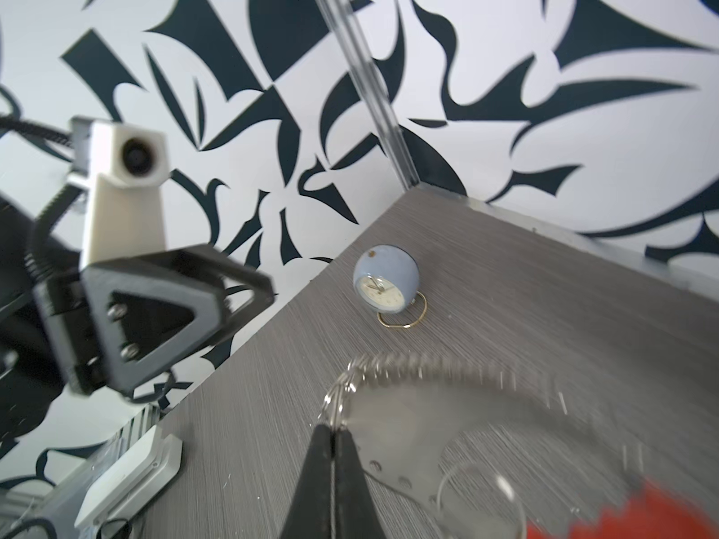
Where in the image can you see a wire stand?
(424, 311)

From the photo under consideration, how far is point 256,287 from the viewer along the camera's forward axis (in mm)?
167

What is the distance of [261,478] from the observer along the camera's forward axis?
0.387m

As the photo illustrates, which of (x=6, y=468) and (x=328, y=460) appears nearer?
(x=328, y=460)

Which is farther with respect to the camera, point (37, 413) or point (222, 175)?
point (222, 175)

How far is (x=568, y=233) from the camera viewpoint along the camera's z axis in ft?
1.403

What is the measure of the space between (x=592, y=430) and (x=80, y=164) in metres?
0.422

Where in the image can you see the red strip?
(627, 518)

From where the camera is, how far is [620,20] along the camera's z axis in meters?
0.256

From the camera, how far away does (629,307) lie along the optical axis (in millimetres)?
319

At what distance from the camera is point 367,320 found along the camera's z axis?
46.9cm

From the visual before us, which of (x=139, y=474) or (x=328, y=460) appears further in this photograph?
(x=139, y=474)

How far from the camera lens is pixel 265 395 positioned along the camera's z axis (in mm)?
475

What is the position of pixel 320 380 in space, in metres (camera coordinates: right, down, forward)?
(-0.060, 0.153, 0.441)

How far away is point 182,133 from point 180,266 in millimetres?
378

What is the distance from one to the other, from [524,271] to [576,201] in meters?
0.101

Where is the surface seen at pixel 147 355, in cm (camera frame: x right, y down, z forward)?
(-11.5, 4.4, 15.5)

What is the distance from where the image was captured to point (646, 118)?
0.285m

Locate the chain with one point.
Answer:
(417, 366)

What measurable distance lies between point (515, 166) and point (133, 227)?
1.480 ft
